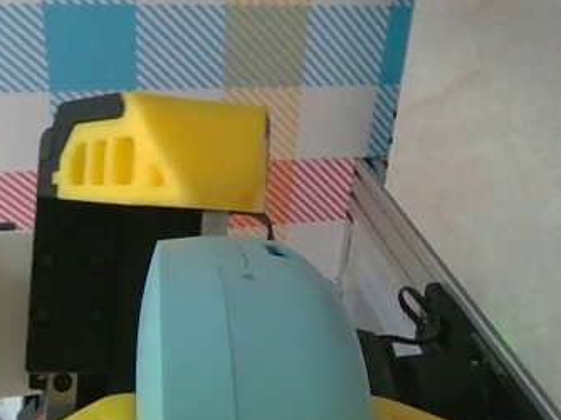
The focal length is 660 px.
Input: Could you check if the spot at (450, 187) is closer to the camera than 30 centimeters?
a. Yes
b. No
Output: b
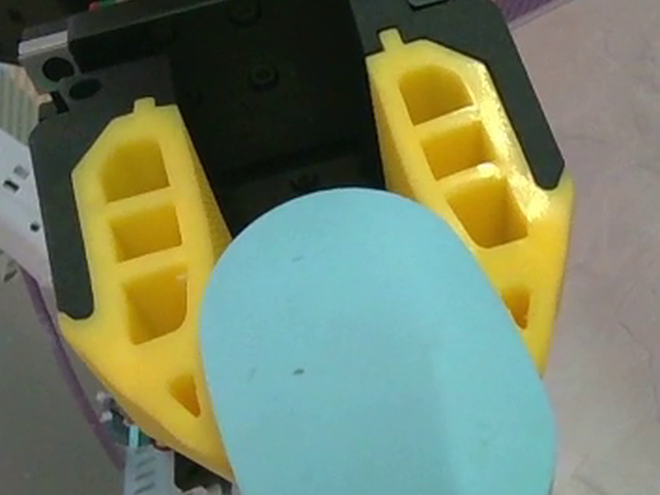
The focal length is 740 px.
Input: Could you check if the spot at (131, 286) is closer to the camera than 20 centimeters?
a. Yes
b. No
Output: a
